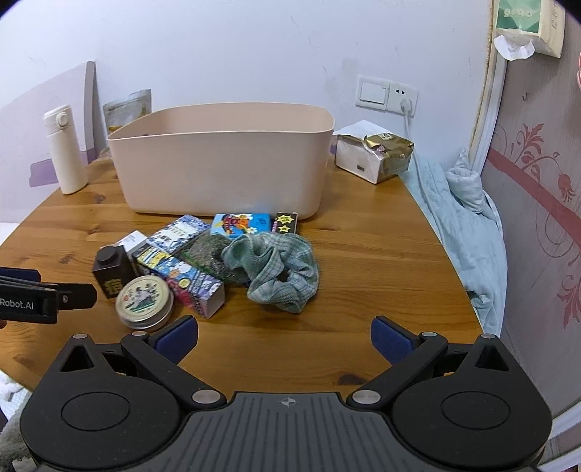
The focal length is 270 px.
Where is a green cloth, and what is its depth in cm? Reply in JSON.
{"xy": [267, 256], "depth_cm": 22.0}
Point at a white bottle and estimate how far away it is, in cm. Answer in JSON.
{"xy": [71, 161], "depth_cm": 37.7}
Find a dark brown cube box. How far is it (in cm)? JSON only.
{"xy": [113, 271], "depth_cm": 21.6}
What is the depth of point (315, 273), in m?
0.253
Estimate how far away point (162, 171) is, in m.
0.288
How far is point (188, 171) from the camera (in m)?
0.286
